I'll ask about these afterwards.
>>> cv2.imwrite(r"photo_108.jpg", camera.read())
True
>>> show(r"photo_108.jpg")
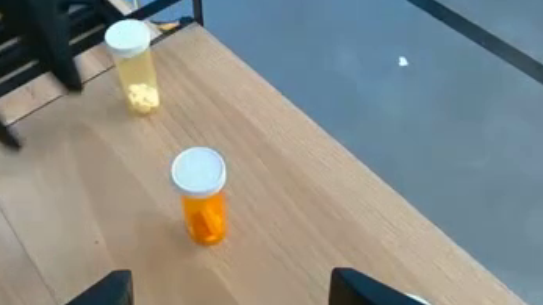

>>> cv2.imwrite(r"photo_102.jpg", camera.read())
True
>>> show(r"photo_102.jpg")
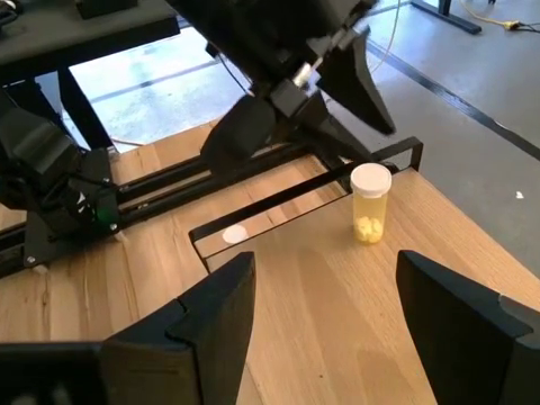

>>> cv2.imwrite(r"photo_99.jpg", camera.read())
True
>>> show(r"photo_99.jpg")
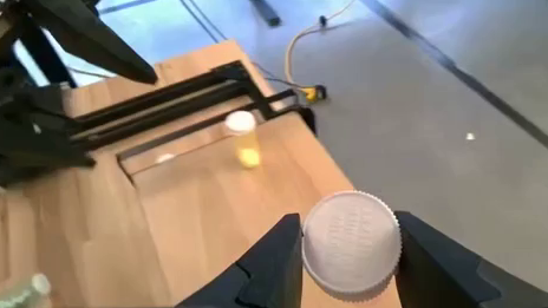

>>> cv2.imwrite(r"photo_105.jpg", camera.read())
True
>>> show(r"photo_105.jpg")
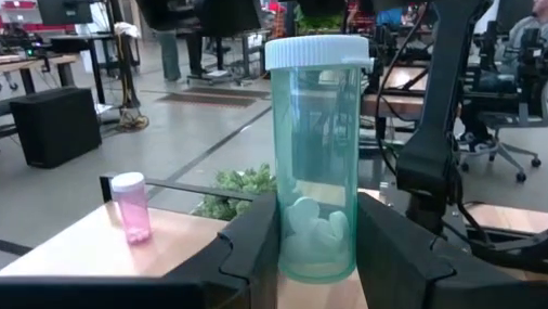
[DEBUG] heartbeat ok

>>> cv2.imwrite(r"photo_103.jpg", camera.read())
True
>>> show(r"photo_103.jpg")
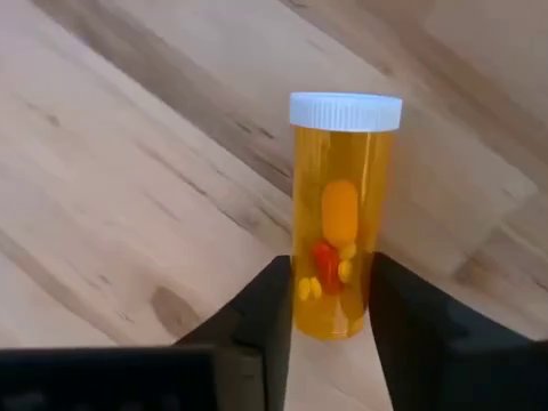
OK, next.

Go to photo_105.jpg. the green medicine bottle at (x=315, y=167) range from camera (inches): 3.6
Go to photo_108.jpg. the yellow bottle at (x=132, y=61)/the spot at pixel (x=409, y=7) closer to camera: yellow bottle at (x=132, y=61)
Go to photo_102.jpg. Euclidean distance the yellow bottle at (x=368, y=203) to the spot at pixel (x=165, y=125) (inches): 85.2
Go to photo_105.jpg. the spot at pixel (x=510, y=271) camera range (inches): 18.8
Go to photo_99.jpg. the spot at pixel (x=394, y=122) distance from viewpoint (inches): 70.1
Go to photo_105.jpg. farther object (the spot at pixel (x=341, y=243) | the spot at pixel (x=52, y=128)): spot at pixel (x=52, y=128)
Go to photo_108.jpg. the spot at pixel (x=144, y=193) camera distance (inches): 12.0
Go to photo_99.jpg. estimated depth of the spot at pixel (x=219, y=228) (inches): 14.5
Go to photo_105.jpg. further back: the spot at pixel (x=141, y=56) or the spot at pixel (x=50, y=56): spot at pixel (x=141, y=56)
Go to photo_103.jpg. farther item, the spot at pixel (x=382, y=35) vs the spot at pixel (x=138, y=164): spot at pixel (x=138, y=164)
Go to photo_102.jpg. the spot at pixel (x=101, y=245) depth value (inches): 20.4
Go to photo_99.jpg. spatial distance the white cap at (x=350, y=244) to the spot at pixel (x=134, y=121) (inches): 25.7
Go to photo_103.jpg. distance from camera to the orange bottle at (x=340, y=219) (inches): 3.6
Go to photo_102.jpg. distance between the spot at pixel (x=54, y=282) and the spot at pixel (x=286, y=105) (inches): 16.6
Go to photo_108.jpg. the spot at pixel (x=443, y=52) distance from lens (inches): 72.2
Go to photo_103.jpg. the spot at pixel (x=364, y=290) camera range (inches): 3.8
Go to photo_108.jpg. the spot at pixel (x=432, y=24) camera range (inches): 75.4
